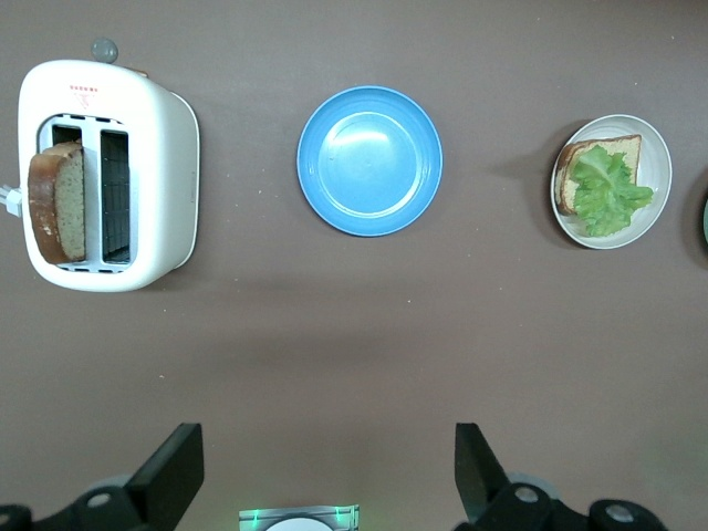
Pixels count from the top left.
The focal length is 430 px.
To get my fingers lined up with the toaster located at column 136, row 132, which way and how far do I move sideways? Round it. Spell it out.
left by eight inches
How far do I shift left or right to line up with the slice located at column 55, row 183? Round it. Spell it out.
left by ten inches
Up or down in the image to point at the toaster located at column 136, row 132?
up
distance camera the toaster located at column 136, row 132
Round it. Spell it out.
sixteen inches
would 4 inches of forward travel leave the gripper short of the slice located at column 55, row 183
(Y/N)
Y
